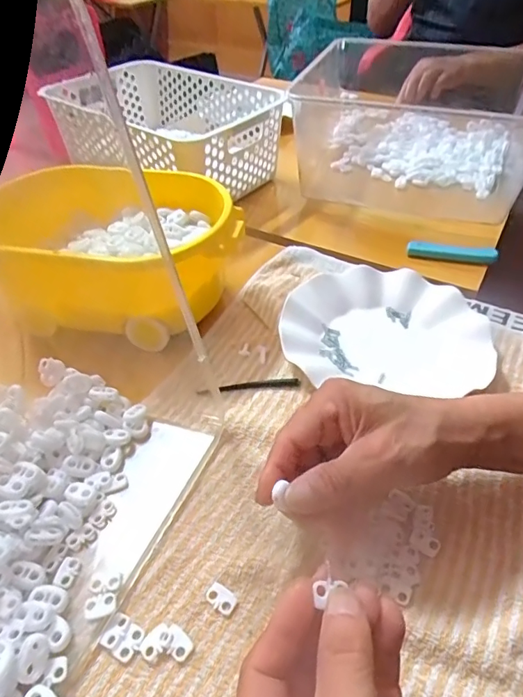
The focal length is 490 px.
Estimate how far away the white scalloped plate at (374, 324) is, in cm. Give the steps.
Endpoints: (278, 322), (493, 340)
Real size ≈ 20.5 cm
Size in the image = √((493 − 278)² + (340 − 322)²) = 216 px
Distance = focal length × real size / size in the image = 490 × 20.5 / 216 = 46.5 cm
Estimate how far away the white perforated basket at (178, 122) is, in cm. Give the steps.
Endpoints: (41, 95), (278, 149)
Real size ≈ 34.5 cm
Size in the image = √((278 − 41)² + (149 − 95)²) = 243 px
Distance = focal length × real size / size in the image = 490 × 34.5 / 243 = 69.6 cm
